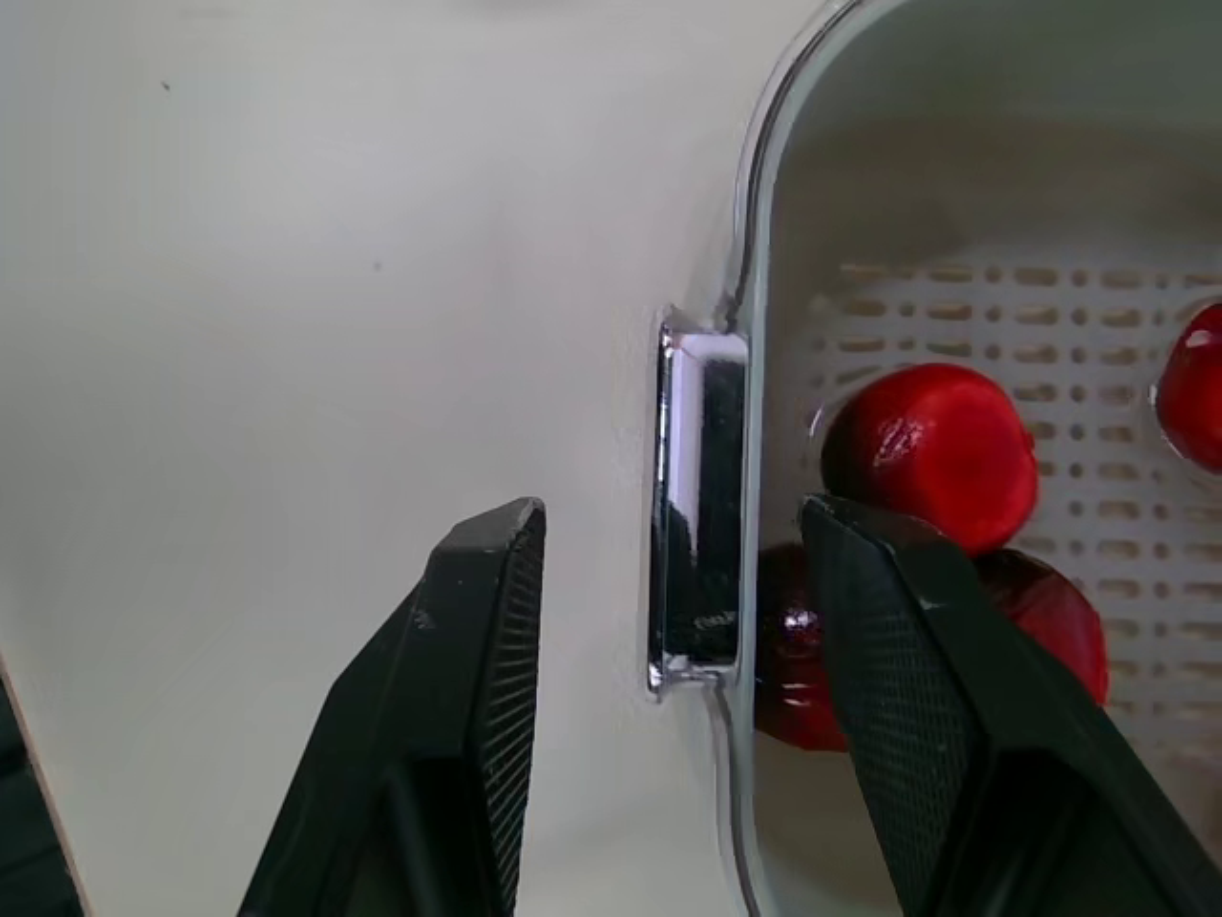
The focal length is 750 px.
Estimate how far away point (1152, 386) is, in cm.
15.1
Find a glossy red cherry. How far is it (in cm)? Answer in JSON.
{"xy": [1190, 386], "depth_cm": 13.5}
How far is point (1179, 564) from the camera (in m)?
0.15
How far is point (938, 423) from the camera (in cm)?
11.9
